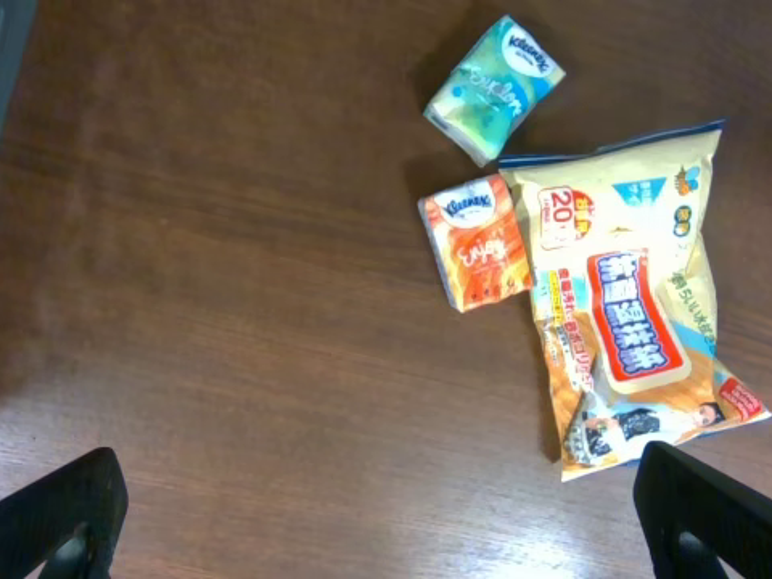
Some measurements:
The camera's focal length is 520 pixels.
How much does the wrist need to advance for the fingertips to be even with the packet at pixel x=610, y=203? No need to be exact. ~24 centimeters.
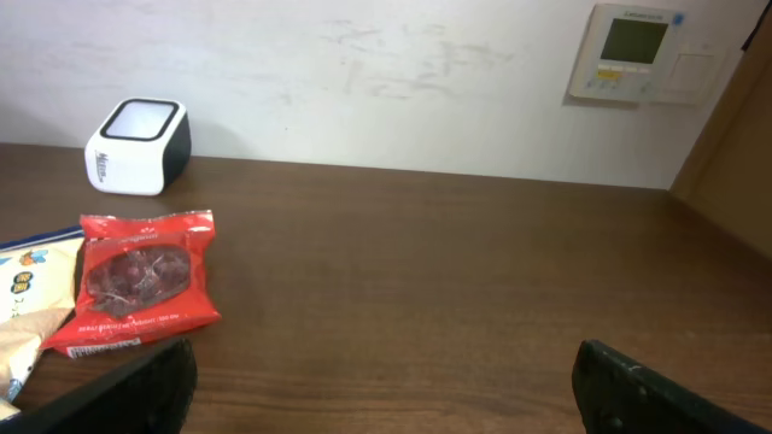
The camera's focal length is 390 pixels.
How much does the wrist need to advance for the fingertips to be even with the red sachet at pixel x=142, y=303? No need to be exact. ~16 centimeters.
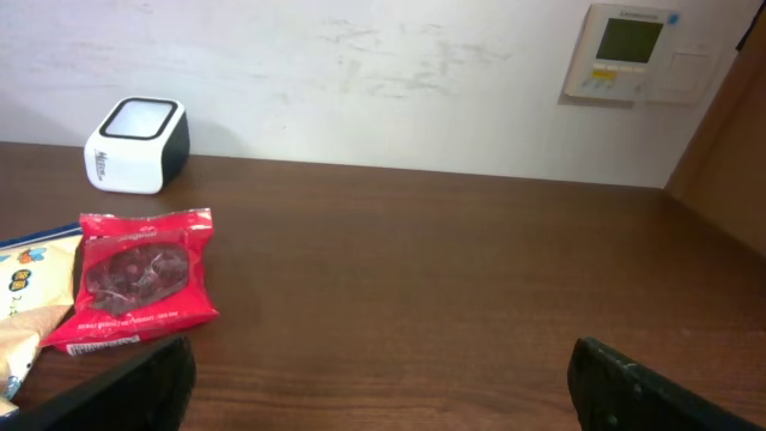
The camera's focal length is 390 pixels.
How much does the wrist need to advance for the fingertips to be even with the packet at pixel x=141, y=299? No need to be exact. ~17 centimeters.
